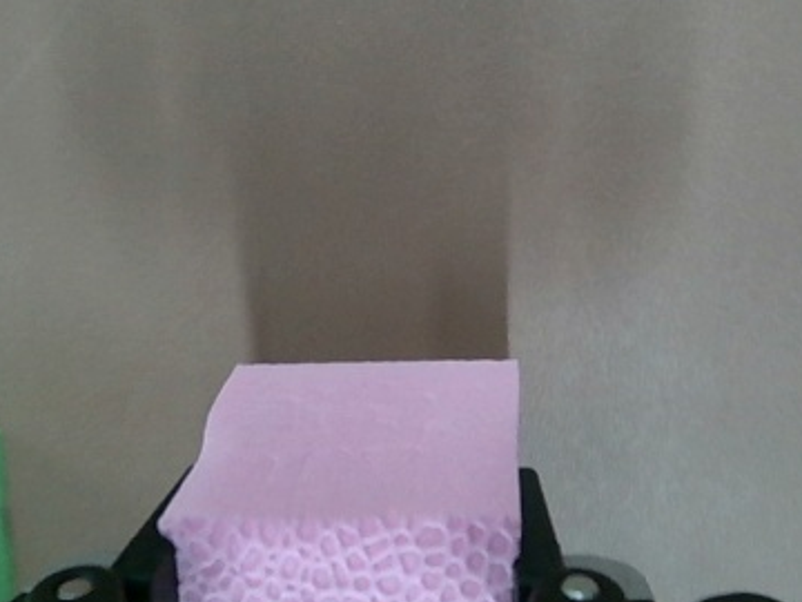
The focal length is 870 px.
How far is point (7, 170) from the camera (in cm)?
21.6
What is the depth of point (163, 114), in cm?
20.8
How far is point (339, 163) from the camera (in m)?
0.205
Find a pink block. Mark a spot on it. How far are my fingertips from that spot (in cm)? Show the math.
Where the fingertips would meet: at (358, 543), depth: about 16.4 cm
Pink block: at (344, 518), depth: about 13.1 cm
Ahead = object depth - fingertip depth = 13.1 - 16.4 = -3.3 cm
Right of the fingertips: about 0.0 cm
Down from the fingertips: about -1.7 cm
Total distance = sqrt(ahead^2 + right^2 + down^2) = sqrt((-3.3)^2 + 0.0^2 + (-1.7)^2) = 3.7 cm
